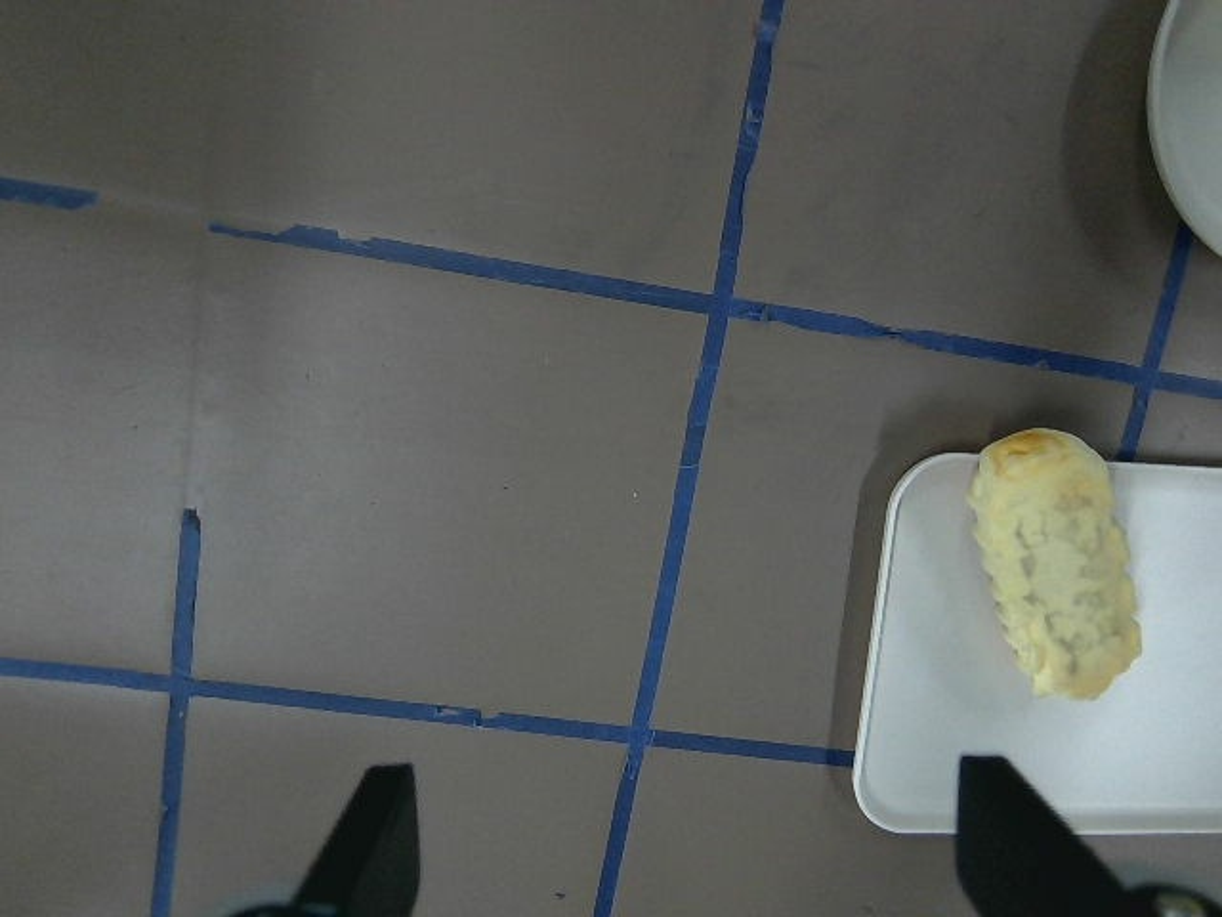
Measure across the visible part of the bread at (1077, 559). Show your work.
Real size ~ 6.8 cm
Edges: (991, 582), (1128, 547)
Size in the image = sqrt((1128 - 991)**2 + (582 - 547)**2) = 141 px
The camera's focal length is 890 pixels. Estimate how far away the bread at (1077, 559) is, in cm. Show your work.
Depth = focal length * real size / size in the image = 890 * 6.8 / 141 = 42.9 cm
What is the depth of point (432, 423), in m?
0.444
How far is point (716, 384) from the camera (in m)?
0.453
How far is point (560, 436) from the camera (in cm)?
45.1
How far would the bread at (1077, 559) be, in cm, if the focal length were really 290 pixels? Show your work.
Depth = focal length * real size / size in the image = 290 * 6.8 / 141 = 14.0 cm
